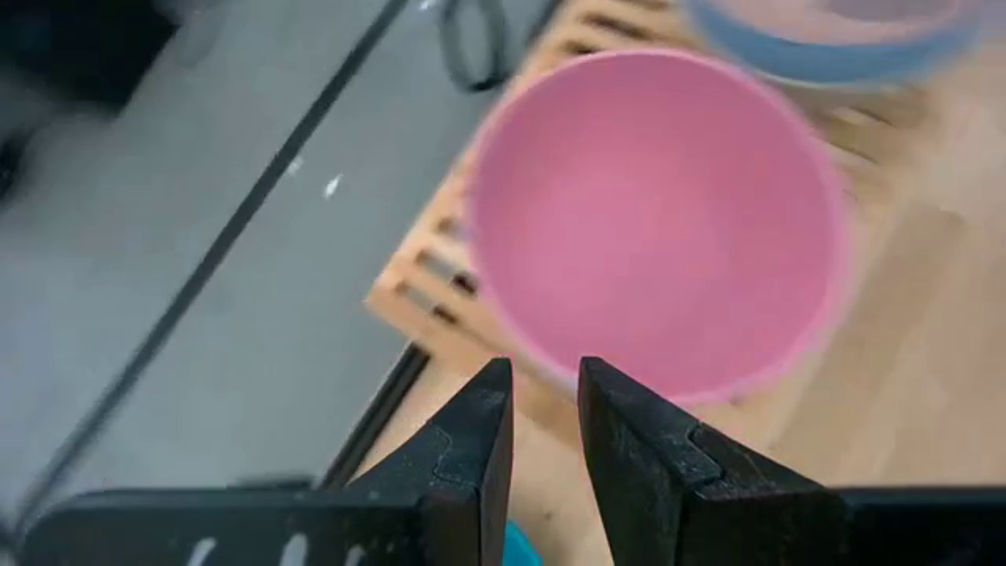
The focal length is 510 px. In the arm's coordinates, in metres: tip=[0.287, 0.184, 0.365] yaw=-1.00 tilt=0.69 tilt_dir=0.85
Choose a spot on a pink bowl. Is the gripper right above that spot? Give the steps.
Pink bowl: at (660, 220)
Where the gripper would land: (611, 432)
Offset right in the picture ≈ 0.035 m
Offset up in the picture ≈ 0.087 m
Picture right, in the arm's axes = (cos(yaw), sin(yaw)) = (cos(-1.00), sin(-1.00)) = (0.540, -0.841)
Picture up, in the arm's axes = (-sin(yaw), cos(yaw)) = (0.841, 0.540)
Move = offset right · picture right + offset up · picture up = 0.035 · (0.540, -0.841) + 0.087 · (0.841, 0.540) = (0.092, 0.018) m
Target = tip + move = (0.287, 0.184) + (0.092, 0.018) = (0.379, 0.202) m
Distance to move = √(0.092² + 0.018²) = 0.094 m
Lined up (within 0.02 m)? 0.094 ≥ 0.02, so no
